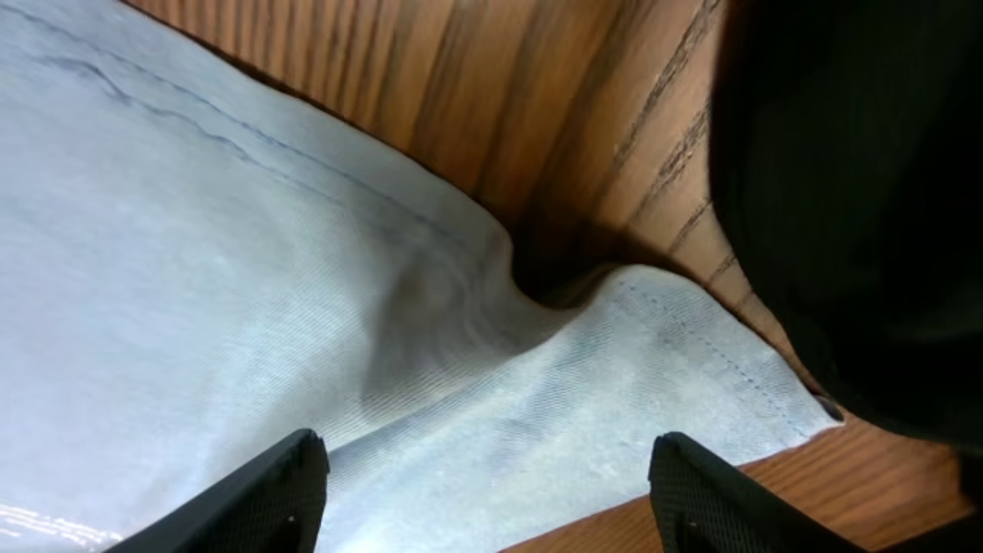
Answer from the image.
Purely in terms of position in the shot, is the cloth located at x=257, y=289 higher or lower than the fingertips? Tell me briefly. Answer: In the shot, the cloth located at x=257, y=289 appears higher than the fingertips.
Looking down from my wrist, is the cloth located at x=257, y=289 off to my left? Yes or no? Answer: yes
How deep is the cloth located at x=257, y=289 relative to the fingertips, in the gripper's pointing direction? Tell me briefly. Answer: The axial distance from the jaws to the cloth located at x=257, y=289 is 0.033 metres.
